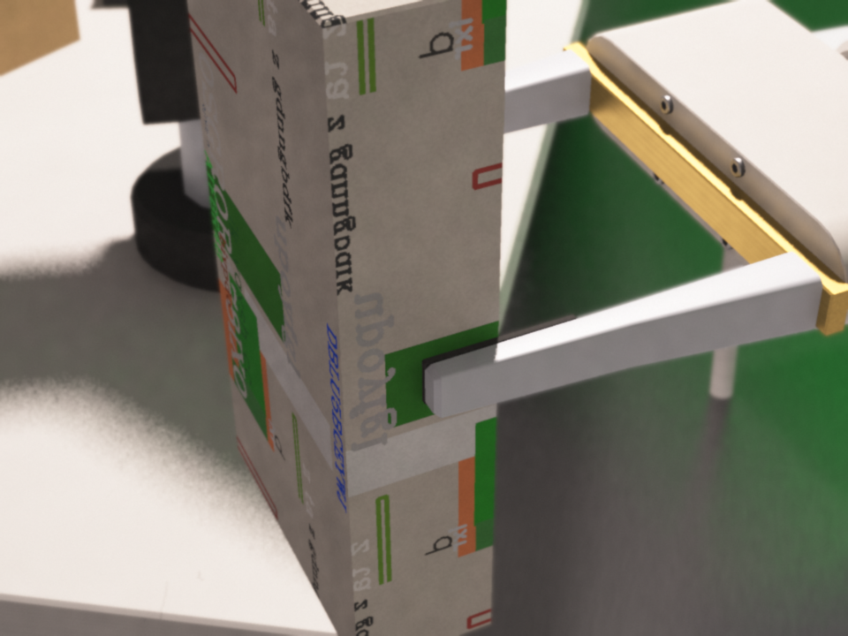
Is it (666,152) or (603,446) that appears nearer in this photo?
(666,152)

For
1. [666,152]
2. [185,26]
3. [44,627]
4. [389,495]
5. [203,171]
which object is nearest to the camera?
[389,495]

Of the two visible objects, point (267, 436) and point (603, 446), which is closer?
point (267, 436)

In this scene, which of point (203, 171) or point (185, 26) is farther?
point (203, 171)

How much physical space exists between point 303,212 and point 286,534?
0.133m

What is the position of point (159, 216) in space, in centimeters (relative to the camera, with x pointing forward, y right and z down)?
(83.8, -14.2, -5.4)

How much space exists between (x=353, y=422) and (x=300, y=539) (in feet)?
0.269

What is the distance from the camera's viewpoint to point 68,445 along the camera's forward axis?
2.366 ft

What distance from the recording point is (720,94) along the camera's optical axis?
41.5 cm

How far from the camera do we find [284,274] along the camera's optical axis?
359 mm

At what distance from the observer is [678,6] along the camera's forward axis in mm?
3184

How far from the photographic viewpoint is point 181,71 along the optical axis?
0.780 metres

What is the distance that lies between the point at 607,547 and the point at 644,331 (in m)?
1.413

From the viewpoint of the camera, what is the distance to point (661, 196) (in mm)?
2463

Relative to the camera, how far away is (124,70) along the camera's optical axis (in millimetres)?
1105

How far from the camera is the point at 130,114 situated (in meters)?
1.040

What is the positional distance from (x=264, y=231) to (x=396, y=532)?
78 mm

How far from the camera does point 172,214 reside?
33.11 inches

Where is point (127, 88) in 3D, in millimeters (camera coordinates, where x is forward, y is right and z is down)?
(1077, -204, -158)

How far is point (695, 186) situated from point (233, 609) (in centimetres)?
30.3

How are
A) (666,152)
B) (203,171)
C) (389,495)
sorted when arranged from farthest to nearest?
1. (203,171)
2. (666,152)
3. (389,495)

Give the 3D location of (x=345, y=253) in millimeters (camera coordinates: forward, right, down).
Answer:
(318, -16, -13)

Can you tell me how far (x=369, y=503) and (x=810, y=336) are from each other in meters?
1.819
